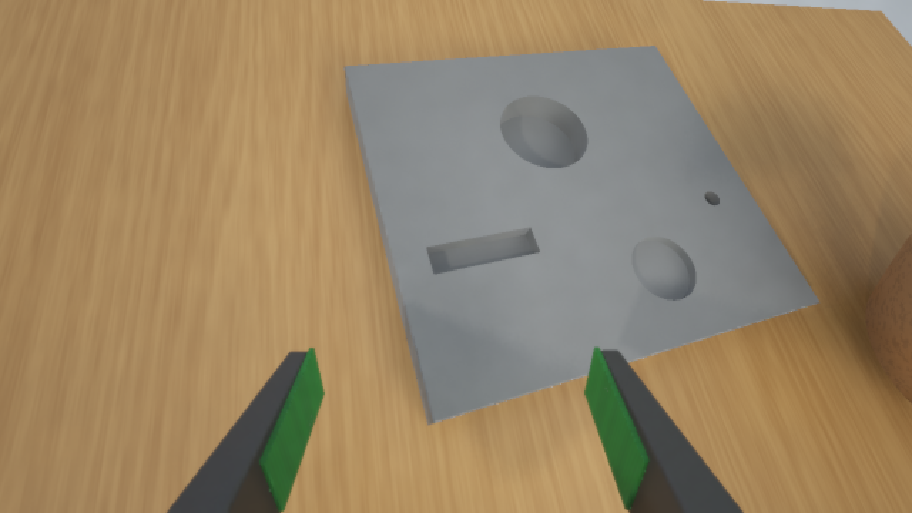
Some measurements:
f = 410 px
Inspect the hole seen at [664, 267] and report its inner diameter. 2.9 cm
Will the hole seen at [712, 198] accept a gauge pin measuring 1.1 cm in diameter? no
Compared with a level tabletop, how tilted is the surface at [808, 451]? 0°
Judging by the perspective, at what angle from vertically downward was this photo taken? 26°
